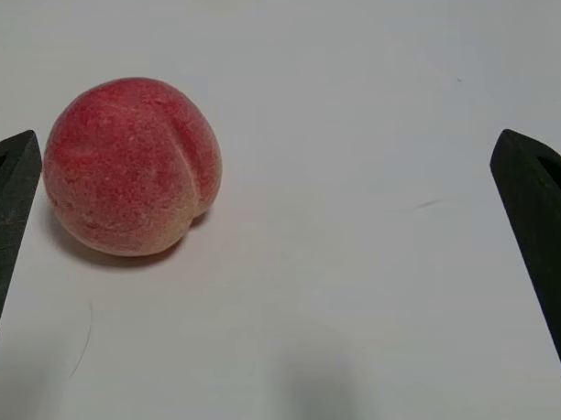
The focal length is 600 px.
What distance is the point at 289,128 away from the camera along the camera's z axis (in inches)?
13.70

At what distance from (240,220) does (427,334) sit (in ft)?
0.318

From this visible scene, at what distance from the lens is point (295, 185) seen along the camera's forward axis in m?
0.310

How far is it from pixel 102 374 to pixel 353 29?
33.3 cm

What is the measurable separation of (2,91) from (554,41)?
395mm

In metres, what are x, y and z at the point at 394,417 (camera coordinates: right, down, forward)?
(0.039, 0.072, 0.217)

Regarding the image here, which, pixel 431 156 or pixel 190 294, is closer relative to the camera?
pixel 190 294

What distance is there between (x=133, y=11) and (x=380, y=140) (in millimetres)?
244

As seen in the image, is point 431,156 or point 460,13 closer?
point 431,156

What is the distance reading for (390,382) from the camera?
0.744ft

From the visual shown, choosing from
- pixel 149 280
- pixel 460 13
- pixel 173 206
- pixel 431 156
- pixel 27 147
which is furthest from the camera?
pixel 460 13

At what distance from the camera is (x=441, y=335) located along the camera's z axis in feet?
0.806

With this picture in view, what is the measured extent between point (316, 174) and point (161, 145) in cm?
11.9

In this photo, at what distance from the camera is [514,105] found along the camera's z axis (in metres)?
0.384

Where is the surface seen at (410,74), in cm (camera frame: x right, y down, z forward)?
(8.5, -9.1, 40.8)

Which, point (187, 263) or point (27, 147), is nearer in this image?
point (27, 147)

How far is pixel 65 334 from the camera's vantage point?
0.228 metres

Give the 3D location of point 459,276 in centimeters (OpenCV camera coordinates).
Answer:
(7.6, 2.8, 27.0)

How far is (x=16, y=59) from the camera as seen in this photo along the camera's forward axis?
0.394 meters

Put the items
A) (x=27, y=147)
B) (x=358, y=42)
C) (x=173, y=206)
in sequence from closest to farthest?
(x=27, y=147) < (x=173, y=206) < (x=358, y=42)

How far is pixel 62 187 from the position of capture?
0.218 metres

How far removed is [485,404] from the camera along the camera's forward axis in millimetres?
224

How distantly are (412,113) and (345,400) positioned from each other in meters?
0.203
